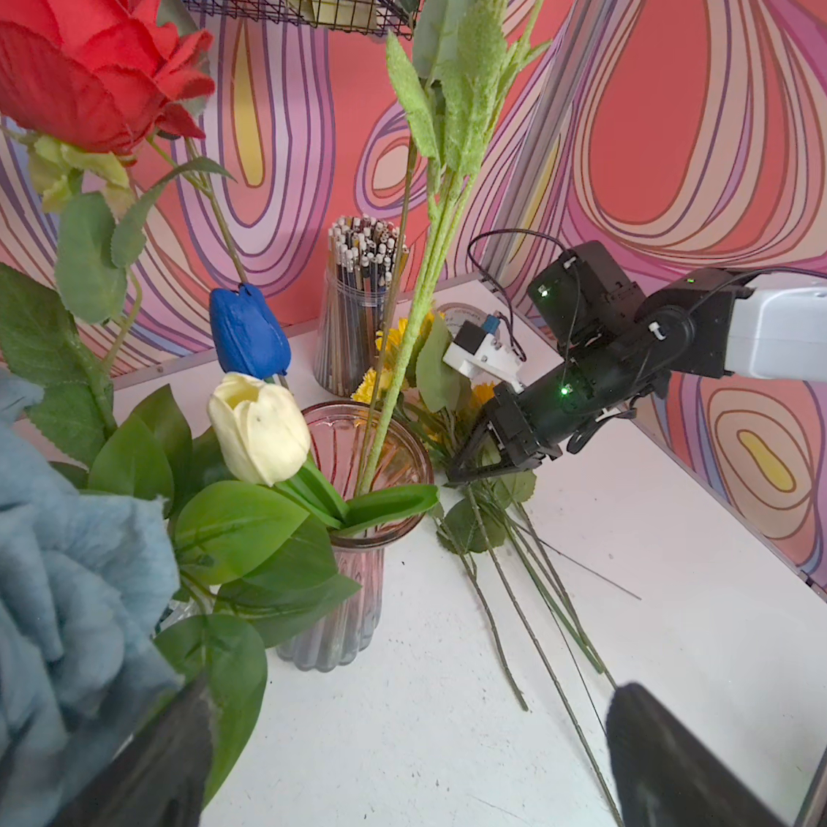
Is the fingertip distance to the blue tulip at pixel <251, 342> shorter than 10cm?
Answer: No
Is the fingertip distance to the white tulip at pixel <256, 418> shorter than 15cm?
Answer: Yes
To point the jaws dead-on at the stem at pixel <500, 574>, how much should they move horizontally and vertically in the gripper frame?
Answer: Right by 9.6cm, down by 26.6cm
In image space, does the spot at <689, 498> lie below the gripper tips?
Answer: No
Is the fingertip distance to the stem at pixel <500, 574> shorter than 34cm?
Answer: No
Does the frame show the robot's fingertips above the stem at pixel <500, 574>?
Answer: No
